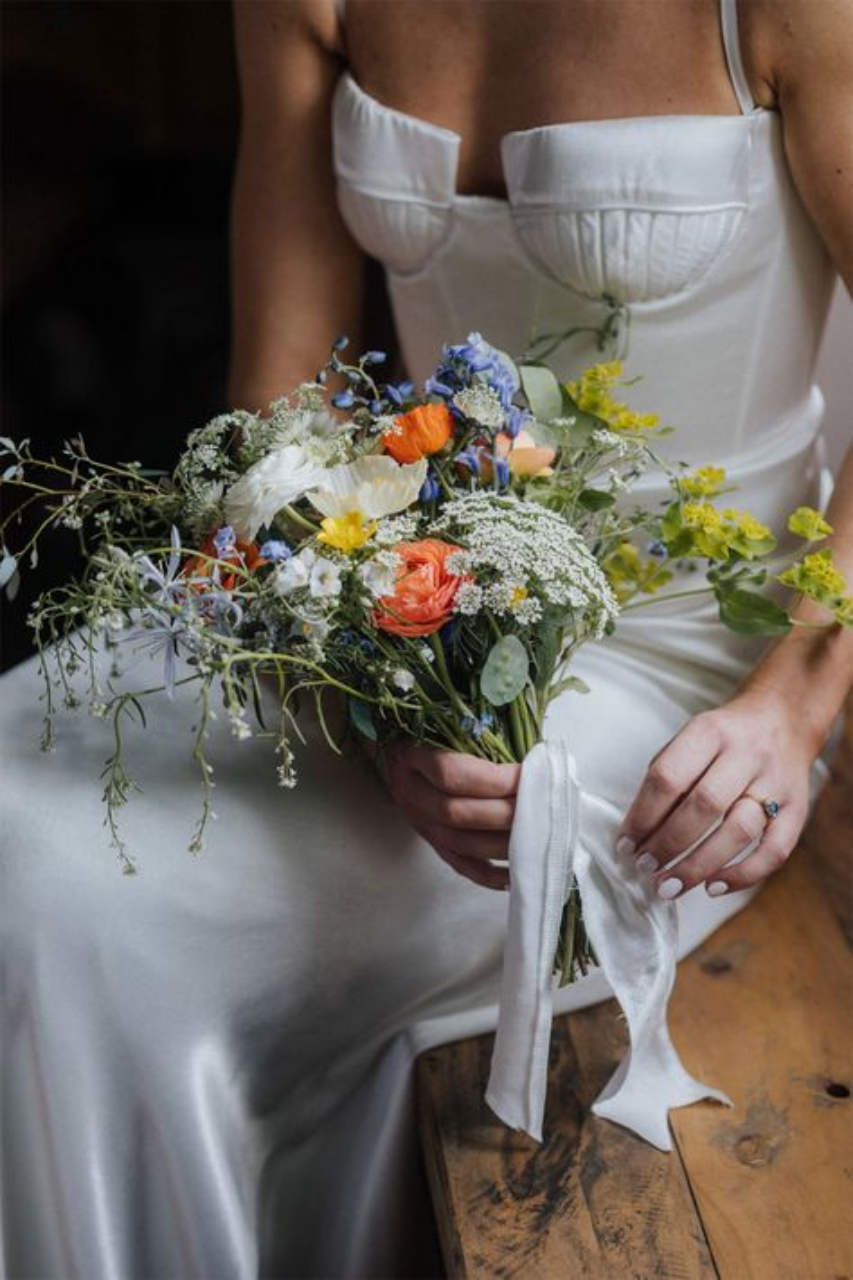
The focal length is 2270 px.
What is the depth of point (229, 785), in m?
1.50
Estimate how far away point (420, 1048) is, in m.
1.54
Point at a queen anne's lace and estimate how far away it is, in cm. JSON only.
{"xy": [524, 560], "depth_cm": 129.3}
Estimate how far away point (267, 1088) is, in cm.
150.2
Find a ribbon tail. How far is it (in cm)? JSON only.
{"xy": [533, 935], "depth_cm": 139.0}
